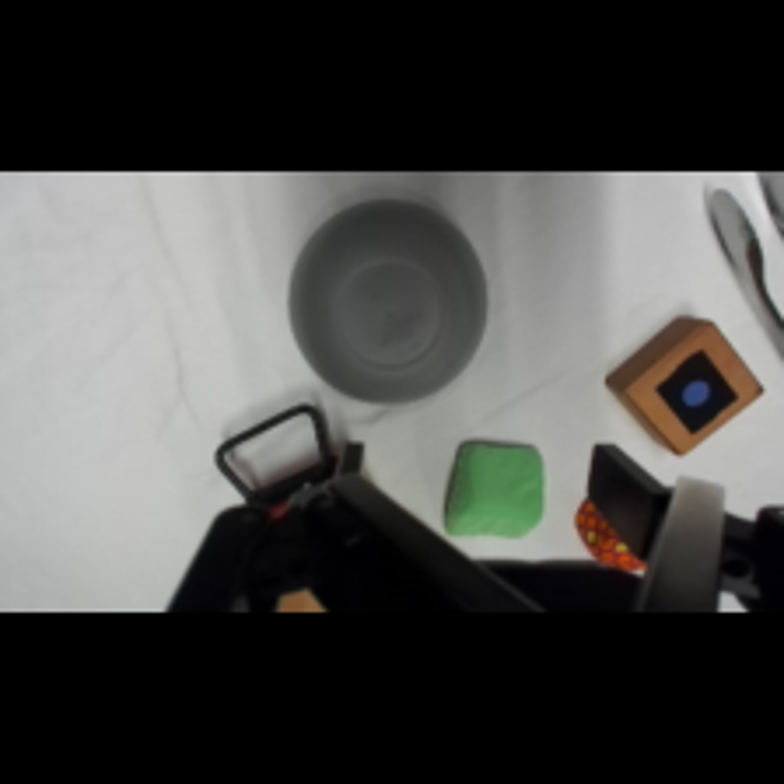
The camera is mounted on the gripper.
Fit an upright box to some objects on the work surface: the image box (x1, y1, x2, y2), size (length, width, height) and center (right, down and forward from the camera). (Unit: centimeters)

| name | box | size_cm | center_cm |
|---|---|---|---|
| gray bowl | [290, 200, 486, 402] | [15.3, 15.1, 6.4] | [-0.2, -7.0, 34.3] |
| wooden block | [606, 318, 763, 455] | [9.4, 9.4, 3.8] | [25.5, -0.6, 37.9] |
| green block | [444, 444, 542, 539] | [8.6, 8.2, 4.4] | [9.4, 9.2, 39.8] |

